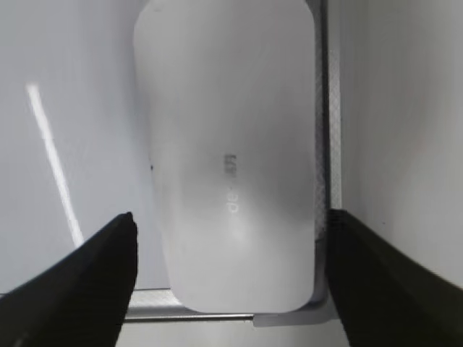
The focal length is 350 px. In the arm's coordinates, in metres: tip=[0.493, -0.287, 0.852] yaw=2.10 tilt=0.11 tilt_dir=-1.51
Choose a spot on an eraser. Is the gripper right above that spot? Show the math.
Eraser: pixel (228, 144)
Spot straight below the gripper: (233, 211)
Gap right in the image: about -0.002 m
Gap up in the image: about 0.026 m
Image right, in the arm's axes = (cos(yaw), sin(yaw)) = (cos(2.10), sin(2.10)) = (-0.505, 0.863)
Image up, in the arm's axes = (-sin(yaw), cos(yaw)) = (-0.863, -0.505)
Move = gap right * image right + gap up * image up = -0.002 * (-0.505, 0.863) + 0.026 * (-0.863, -0.505) = (-0.021, -0.015) m
Goal = tip + move = (0.493, -0.287) + (-0.021, -0.015) = (0.472, -0.302) m
Distance to move = sqrt((-0.021)^2 + (-0.015)^2) = 0.026 m
Lined up (within 0.02 m)? 0.026 >= 0.02, so no
